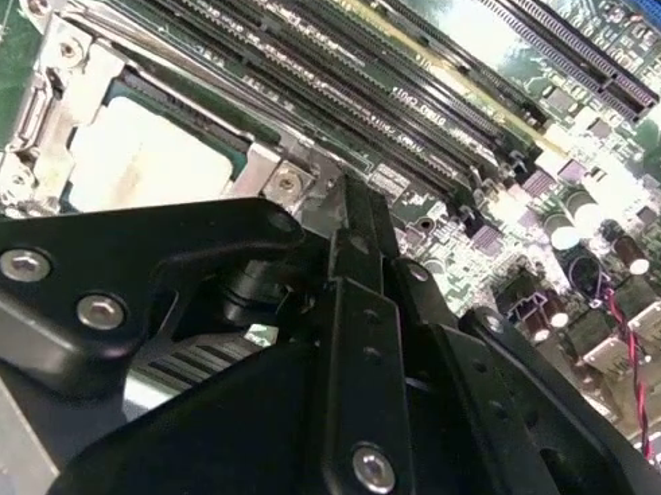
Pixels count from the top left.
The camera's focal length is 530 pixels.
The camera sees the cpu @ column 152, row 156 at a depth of 15.4 centimeters.
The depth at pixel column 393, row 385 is 7.9 centimeters.
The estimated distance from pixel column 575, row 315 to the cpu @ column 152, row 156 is 15.1 centimeters.
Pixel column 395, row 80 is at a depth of 14.5 centimeters.
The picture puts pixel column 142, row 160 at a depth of 15.5 centimeters.
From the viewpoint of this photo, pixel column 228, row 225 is 10.3 centimeters away.
